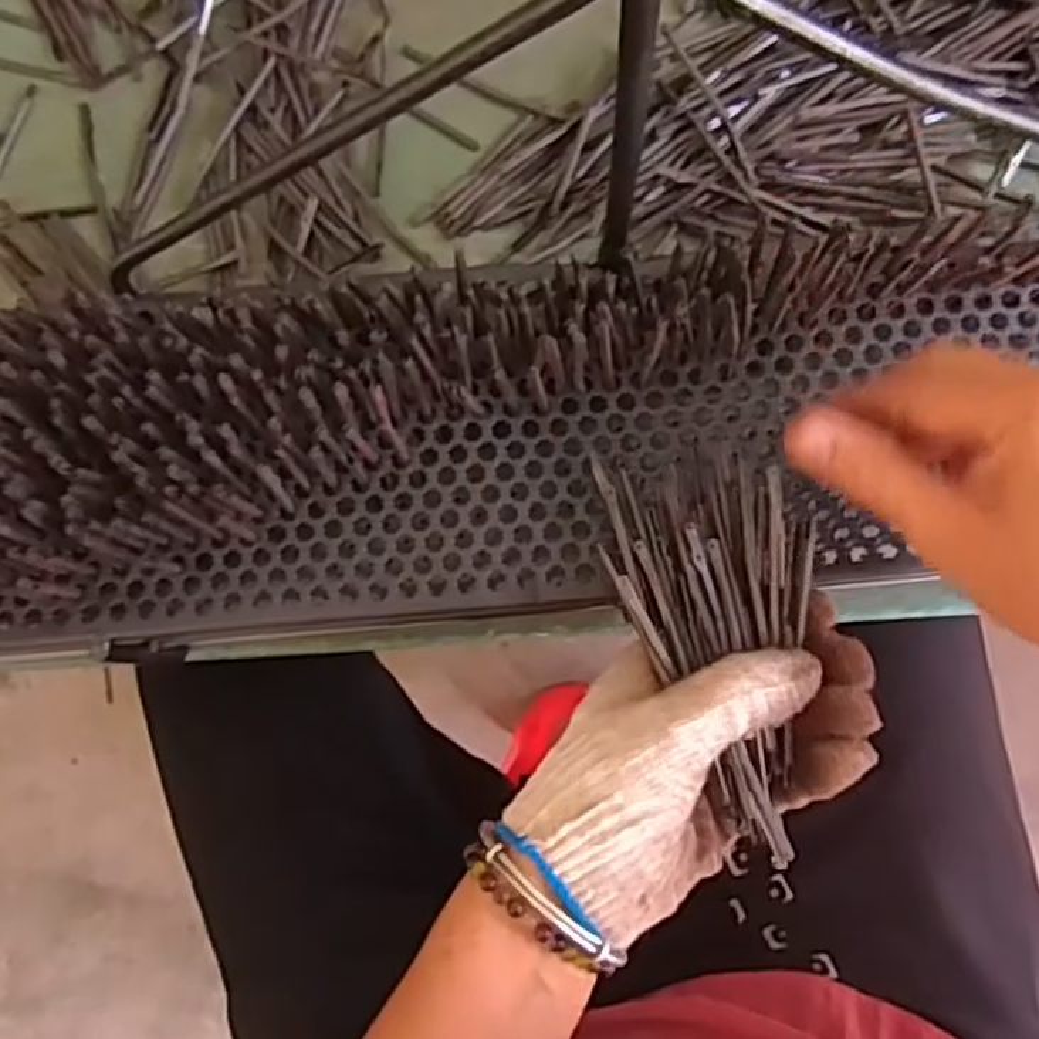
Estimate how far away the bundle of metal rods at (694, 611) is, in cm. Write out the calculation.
Opposite edges: (751, 462), (779, 870)
Actual size: about 15.3 cm
Apparent size = sqrt((779 - 751)^2 + (870 - 462)^2) = 409 px
Focal length: about 920 px
Distance from the camera = focal length * actual size / apparent size = 920 * 15.3 / 409 = 34.4 cm
